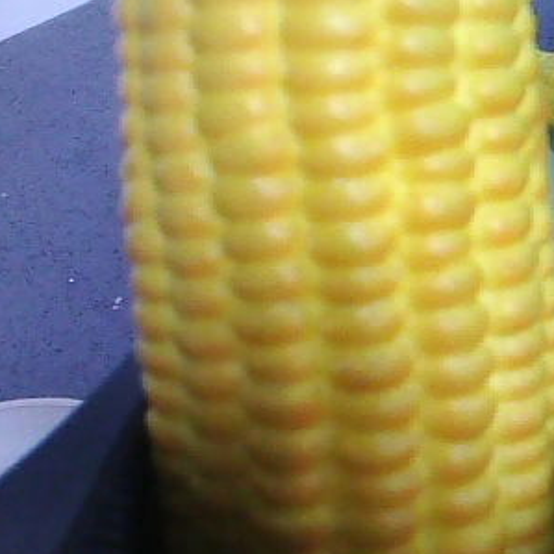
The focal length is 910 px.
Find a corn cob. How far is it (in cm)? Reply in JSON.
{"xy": [339, 225], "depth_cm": 9.4}
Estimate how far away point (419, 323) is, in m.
0.096
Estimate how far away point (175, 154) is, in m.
0.098
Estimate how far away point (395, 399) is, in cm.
9.6
